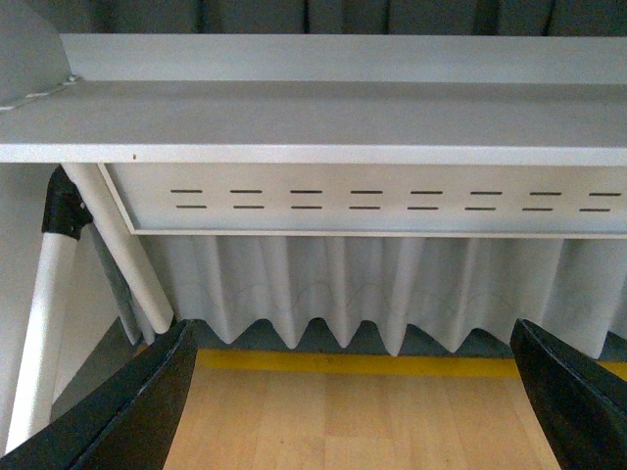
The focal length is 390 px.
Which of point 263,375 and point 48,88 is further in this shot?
point 263,375

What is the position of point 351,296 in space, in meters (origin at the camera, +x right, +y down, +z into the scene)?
(0.075, 0.109, 0.774)

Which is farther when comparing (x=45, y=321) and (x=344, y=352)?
(x=344, y=352)

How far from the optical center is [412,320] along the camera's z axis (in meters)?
0.81

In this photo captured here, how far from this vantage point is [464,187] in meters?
0.51

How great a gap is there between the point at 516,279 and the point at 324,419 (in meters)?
0.43

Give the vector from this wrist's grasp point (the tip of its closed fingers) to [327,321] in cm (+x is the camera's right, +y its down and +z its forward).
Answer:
(2.1, 14.5, 70.2)

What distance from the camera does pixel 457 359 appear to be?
78.8cm

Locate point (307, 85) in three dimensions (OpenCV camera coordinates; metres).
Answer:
(-0.008, -0.202, 0.507)

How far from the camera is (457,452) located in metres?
0.65

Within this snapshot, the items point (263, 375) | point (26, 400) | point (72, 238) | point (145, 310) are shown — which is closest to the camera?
point (26, 400)

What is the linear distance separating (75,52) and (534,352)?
0.58 metres

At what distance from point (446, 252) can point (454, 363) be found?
23.3 centimetres

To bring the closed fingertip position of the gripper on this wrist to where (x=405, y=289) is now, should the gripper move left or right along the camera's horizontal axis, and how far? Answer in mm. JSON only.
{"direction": "right", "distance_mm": 157}

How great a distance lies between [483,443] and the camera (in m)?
0.66

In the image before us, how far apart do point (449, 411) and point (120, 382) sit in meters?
0.74

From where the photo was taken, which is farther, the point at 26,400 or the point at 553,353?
the point at 26,400

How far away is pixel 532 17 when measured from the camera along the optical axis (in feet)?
1.68

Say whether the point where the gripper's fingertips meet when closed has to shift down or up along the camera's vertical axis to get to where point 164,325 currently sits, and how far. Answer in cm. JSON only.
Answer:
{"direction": "down", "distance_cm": 12.5}

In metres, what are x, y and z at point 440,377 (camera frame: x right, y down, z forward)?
(0.246, 0.265, 0.754)

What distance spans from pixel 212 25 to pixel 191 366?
1.831 feet

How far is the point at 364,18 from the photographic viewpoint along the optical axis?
523 mm

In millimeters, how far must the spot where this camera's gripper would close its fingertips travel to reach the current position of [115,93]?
490

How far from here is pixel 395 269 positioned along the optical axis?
74.9cm

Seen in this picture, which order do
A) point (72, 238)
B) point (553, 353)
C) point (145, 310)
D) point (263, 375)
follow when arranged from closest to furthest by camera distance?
1. point (553, 353)
2. point (72, 238)
3. point (145, 310)
4. point (263, 375)

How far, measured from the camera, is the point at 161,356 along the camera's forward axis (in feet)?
0.27

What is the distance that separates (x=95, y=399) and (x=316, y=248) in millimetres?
655
